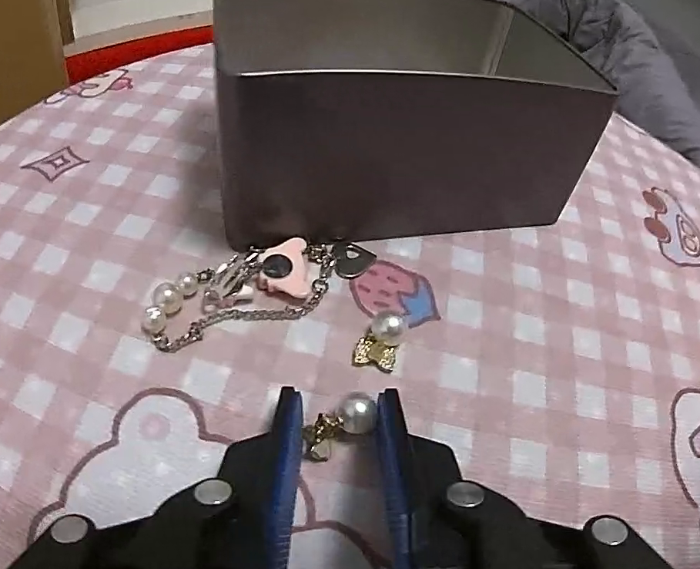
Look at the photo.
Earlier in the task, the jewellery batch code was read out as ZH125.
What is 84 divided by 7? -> 84 divided by 7 is 12.
The grey metal tin at (399, 149) to the round tabletop at (567, 304), how far? Give it in centimeters. -> 8.6 centimetres.
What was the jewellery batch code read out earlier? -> The jewellery batch code was ZH125.
The round tabletop at (567, 304) vs the grey metal tin at (399, 149), which is nearer the lens? -> The grey metal tin.
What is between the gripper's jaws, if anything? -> A pearl earring with a gold-coloured charm
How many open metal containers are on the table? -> There is one open metal container on the table.
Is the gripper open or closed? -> Partly open
